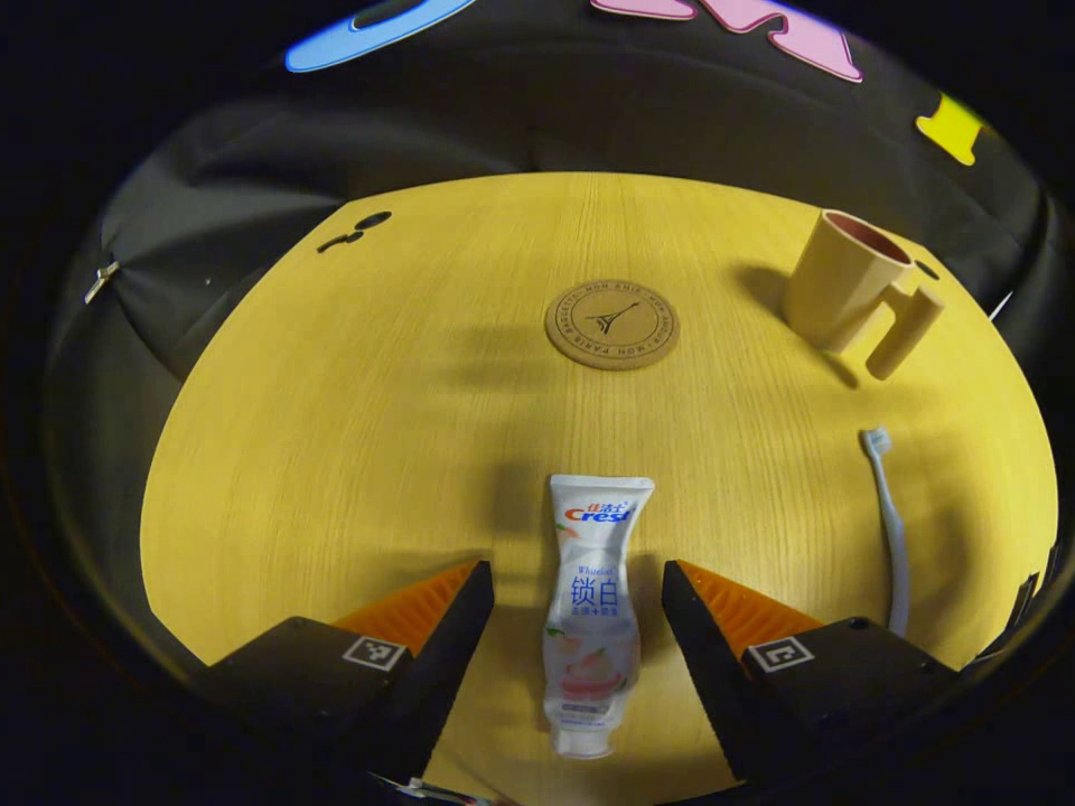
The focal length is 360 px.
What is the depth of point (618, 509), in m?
0.155
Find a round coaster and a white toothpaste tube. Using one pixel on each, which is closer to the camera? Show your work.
Round coaster: pixel (613, 328), depth ≈ 22.7 cm
White toothpaste tube: pixel (588, 636), depth ≈ 11.8 cm
Compare the depths: 11.8 < 22.7
Answer: white toothpaste tube
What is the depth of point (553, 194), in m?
0.357
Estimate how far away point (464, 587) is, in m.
0.118
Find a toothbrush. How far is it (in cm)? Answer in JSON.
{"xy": [877, 443], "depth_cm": 18.1}
